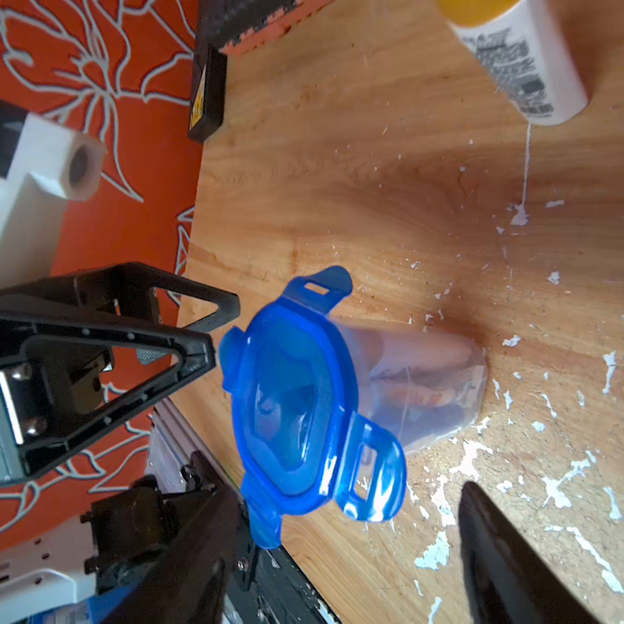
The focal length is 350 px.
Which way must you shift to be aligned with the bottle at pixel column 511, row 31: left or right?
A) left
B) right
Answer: B
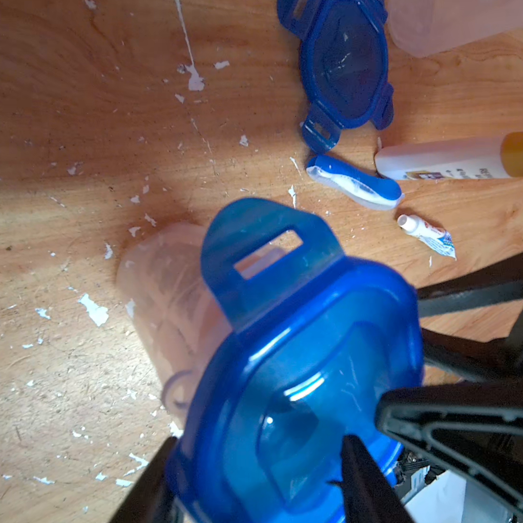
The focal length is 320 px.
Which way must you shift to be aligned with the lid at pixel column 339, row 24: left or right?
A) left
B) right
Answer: B
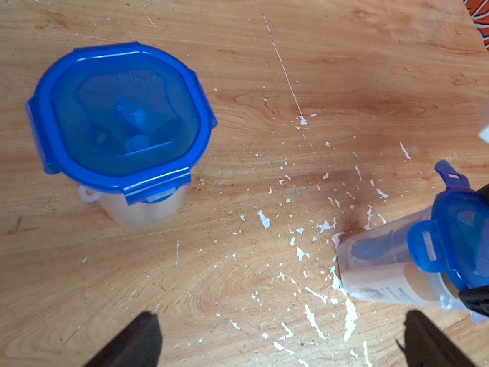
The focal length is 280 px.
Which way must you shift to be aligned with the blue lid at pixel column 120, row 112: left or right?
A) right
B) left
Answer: B
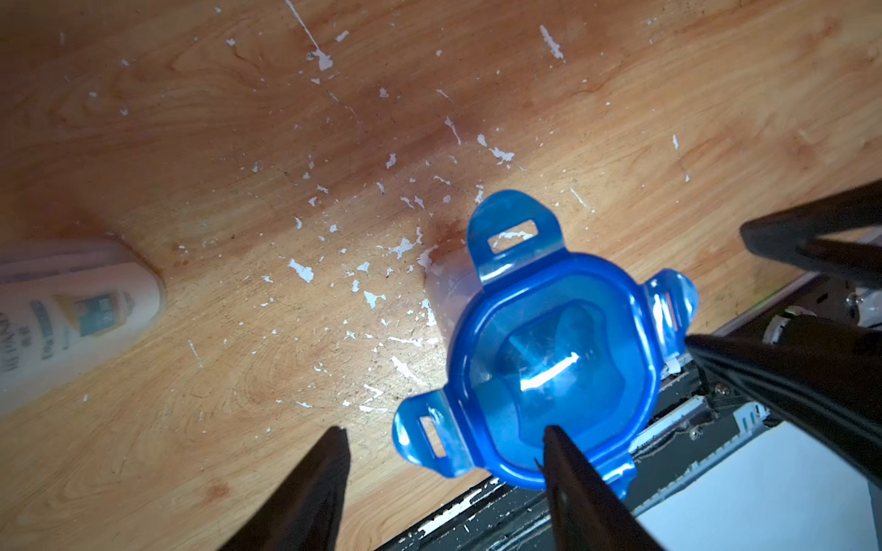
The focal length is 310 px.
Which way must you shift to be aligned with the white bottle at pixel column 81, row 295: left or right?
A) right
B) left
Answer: B
